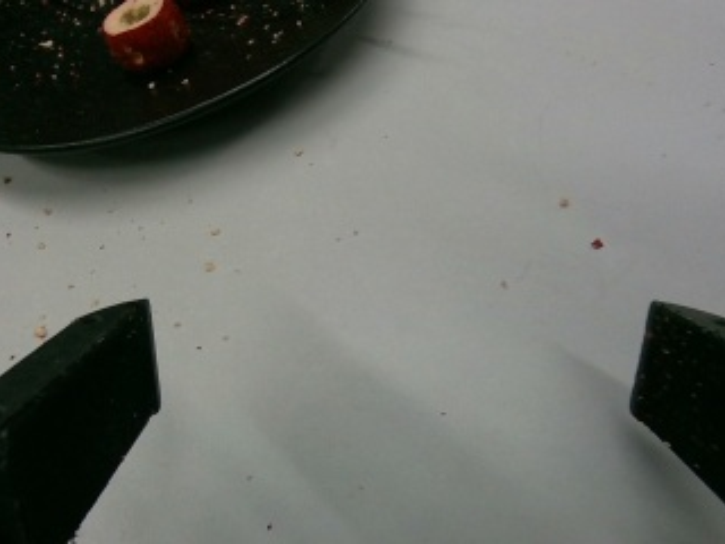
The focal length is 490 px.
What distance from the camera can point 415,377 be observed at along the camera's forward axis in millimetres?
116

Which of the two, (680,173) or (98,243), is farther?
(98,243)

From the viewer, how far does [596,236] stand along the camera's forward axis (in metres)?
0.129

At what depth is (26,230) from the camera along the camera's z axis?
0.552ft

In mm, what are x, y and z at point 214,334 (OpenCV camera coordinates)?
(-40, 17, 132)

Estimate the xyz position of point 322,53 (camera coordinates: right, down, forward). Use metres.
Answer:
(-0.016, -0.088, 0.196)

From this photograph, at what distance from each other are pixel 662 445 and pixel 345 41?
0.174 m

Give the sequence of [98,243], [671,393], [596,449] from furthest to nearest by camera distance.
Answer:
[98,243], [596,449], [671,393]

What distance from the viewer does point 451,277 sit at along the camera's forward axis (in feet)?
0.425

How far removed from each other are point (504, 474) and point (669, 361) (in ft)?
0.132

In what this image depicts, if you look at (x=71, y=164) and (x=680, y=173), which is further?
(x=71, y=164)

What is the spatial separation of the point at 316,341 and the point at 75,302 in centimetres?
7.8

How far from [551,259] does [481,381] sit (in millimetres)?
38

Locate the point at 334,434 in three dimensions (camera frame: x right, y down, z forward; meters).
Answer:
(-0.007, 0.037, 0.112)

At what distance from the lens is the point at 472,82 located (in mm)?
170

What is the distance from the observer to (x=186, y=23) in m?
0.209

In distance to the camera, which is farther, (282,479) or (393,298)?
(393,298)

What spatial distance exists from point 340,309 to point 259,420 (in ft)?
0.113

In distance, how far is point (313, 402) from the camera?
11.7 cm

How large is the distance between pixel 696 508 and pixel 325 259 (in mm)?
99

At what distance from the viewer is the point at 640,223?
12.9cm

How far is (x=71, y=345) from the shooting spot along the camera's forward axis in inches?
2.72

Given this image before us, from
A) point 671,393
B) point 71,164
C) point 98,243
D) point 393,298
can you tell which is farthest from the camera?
point 71,164
